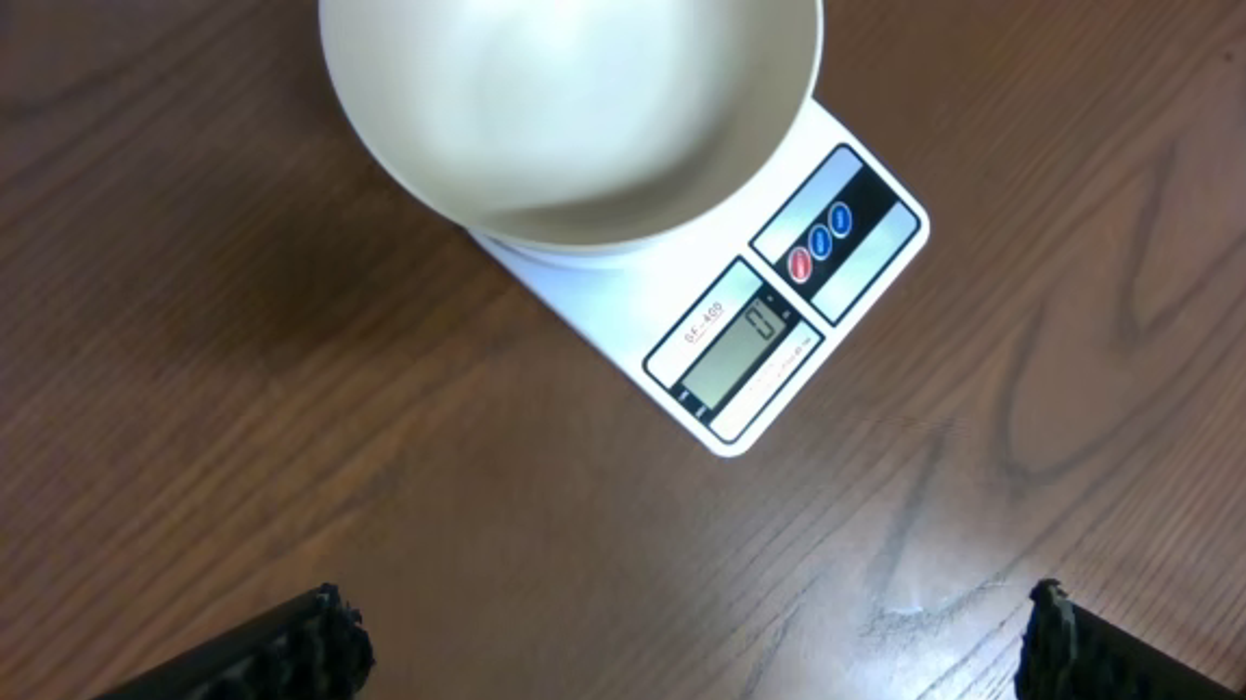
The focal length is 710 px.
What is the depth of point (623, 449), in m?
0.327
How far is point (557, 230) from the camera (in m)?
0.271
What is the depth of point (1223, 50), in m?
0.368
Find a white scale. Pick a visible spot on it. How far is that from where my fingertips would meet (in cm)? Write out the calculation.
Where the fingertips would meet: pixel (690, 639), depth ≈ 9.5 cm
White scale: pixel (724, 306), depth ≈ 31.6 cm
Forward = object depth - fingertip depth = 31.6 - 9.5 = 22.1 cm
Right of the fingertips ≈ 1.3 cm
Down from the fingertips ≈ -7.1 cm
Straight-line distance = √(forward² + right² + down²) = √(22.1² + 1.3² + (-7.1)²) = 23.2 cm
